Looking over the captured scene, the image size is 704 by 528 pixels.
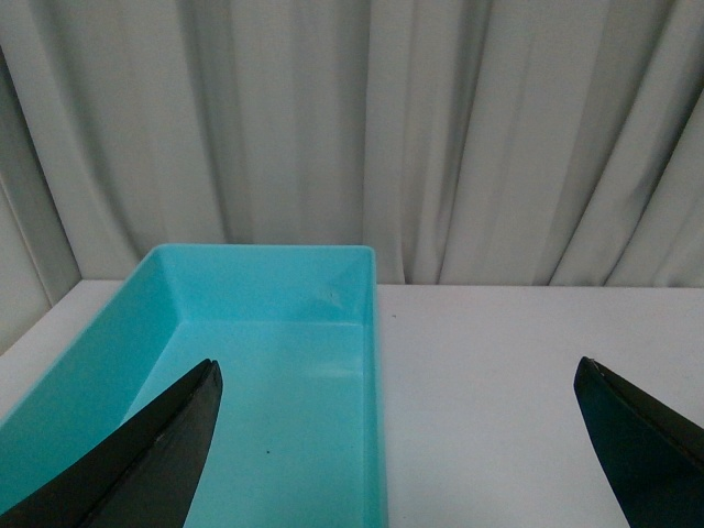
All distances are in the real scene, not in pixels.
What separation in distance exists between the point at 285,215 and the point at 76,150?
0.807 ft

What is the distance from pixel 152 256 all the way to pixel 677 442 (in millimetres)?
483

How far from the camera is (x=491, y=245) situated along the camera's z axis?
0.565 metres

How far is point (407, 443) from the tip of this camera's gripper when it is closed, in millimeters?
317

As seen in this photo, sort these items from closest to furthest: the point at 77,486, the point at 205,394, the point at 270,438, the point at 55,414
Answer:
1. the point at 77,486
2. the point at 205,394
3. the point at 55,414
4. the point at 270,438

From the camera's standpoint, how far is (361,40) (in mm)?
441

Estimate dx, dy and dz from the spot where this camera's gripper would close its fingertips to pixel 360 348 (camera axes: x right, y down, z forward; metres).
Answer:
(0.001, 0.065, 0.387)

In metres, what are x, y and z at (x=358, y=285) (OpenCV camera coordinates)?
(0.007, 0.017, 0.495)

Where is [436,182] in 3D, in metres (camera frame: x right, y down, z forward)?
(0.100, -0.104, 0.517)

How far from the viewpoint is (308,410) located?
1.358ft

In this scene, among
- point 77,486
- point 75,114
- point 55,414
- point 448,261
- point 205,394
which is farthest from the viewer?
point 448,261

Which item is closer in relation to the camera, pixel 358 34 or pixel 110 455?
pixel 110 455

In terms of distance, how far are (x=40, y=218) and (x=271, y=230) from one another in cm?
28.1

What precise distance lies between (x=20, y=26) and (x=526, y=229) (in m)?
0.587

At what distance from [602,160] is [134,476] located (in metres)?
0.579

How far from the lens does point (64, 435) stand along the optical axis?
0.333 meters

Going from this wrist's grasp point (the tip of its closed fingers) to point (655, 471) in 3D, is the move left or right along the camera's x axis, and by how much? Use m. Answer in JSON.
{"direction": "right", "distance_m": 0.045}

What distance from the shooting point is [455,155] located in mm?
510

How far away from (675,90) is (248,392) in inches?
21.37

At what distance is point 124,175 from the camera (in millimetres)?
530

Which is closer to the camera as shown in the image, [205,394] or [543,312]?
[205,394]

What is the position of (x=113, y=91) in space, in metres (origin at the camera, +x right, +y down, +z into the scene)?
(-0.260, -0.195, 0.475)

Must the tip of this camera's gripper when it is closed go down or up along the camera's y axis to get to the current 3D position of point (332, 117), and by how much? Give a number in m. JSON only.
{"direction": "up", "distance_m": 0.189}

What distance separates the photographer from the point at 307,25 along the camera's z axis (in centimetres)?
42.7

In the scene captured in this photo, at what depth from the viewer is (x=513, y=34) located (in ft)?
1.379

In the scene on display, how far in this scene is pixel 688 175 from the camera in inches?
19.83

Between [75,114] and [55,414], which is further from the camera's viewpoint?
[75,114]
